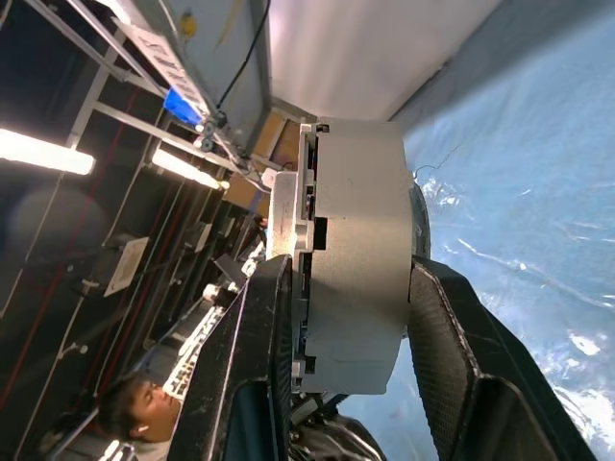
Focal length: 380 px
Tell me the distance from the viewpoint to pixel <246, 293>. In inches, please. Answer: Around 3.0 in.
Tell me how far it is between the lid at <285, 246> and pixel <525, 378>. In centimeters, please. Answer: Around 6.5 cm.
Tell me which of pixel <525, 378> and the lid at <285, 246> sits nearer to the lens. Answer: Pixel <525, 378>.
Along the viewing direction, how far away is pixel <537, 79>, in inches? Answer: Around 15.1 in.
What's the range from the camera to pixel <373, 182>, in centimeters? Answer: Around 9.9 cm.
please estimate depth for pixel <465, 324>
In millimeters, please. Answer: Around 68 mm.
